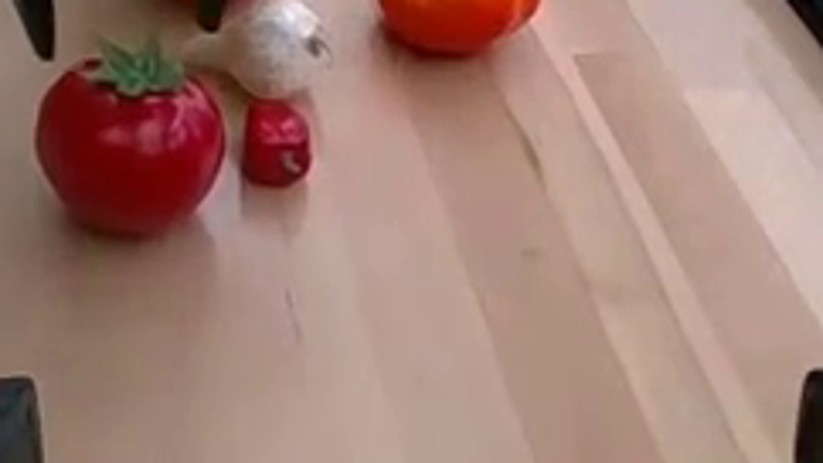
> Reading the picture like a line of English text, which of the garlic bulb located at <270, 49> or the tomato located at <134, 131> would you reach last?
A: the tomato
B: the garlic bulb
B
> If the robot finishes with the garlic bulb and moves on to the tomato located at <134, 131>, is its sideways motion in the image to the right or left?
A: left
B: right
A
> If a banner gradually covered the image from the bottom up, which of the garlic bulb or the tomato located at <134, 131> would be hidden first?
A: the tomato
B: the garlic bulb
A
